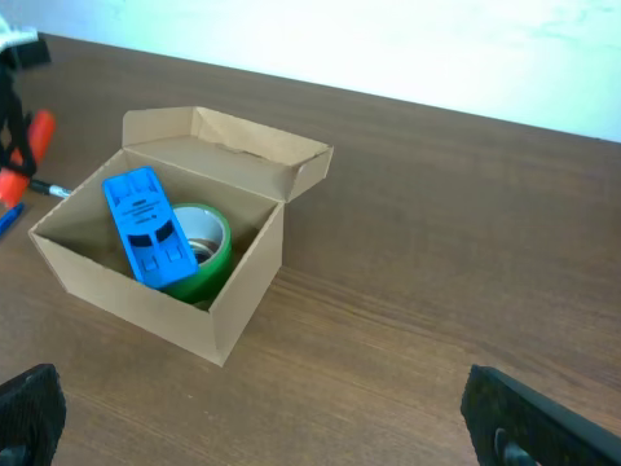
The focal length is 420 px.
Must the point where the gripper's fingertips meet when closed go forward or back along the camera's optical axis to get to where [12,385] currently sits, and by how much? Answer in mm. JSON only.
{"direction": "back", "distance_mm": 21}

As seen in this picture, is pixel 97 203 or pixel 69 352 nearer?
pixel 69 352

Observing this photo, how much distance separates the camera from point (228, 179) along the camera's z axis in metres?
0.420

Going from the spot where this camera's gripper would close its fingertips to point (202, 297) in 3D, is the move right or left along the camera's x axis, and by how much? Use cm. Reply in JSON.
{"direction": "left", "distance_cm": 9.3}

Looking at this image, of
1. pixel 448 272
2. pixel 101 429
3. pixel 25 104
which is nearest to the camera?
pixel 101 429

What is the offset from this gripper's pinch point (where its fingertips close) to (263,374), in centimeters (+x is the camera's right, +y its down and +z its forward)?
(-3.5, 9.8, 29.7)

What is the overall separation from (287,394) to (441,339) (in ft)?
0.536

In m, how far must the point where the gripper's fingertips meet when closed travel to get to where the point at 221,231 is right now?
0.317

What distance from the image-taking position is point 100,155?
1.882ft

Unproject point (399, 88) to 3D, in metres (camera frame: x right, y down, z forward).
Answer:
(0.143, -0.237, 0.704)

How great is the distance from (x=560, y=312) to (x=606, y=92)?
35.8cm

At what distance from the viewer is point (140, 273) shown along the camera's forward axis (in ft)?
1.131

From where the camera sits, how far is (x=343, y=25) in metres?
0.657

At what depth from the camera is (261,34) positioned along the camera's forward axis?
70.1 centimetres

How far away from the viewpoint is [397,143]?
2.085ft

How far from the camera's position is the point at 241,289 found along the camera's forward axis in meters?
0.370

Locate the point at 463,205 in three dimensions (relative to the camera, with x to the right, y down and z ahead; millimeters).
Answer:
(194, -36, 560)

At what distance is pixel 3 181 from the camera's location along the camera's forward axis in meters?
0.368

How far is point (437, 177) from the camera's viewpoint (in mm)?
591

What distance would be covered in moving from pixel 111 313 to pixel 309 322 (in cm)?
20.5

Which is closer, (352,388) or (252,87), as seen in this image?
(352,388)

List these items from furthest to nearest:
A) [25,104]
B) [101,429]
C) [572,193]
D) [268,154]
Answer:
[25,104] → [572,193] → [268,154] → [101,429]

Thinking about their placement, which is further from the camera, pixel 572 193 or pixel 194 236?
pixel 572 193

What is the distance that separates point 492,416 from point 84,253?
1.448 feet

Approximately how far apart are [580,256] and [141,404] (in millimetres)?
503

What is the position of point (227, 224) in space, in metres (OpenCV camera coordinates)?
(-0.082, -0.008, 0.406)

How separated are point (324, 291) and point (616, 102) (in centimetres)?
51.5
